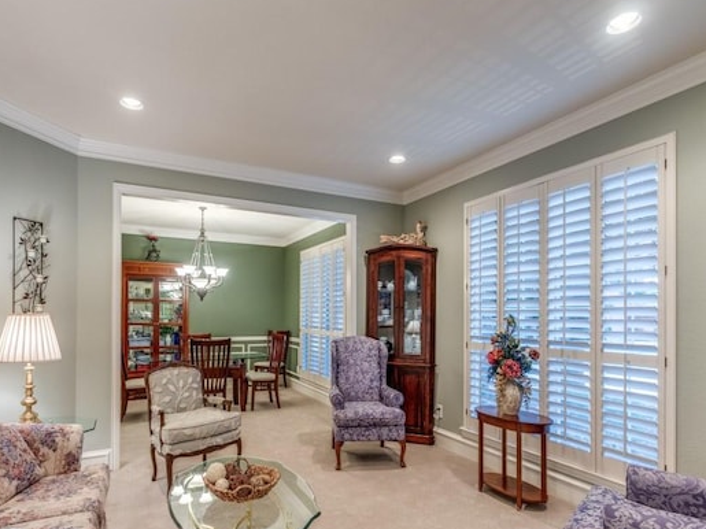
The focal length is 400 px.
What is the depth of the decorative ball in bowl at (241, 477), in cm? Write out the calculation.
Edges: (202, 479), (279, 479)
Real size ≈ 38.2 cm
Apparent size = 279 − 202 = 77 px
Depth = focal length × real size / apparent size = 400 × 38.2 / 77 = 198.4 cm
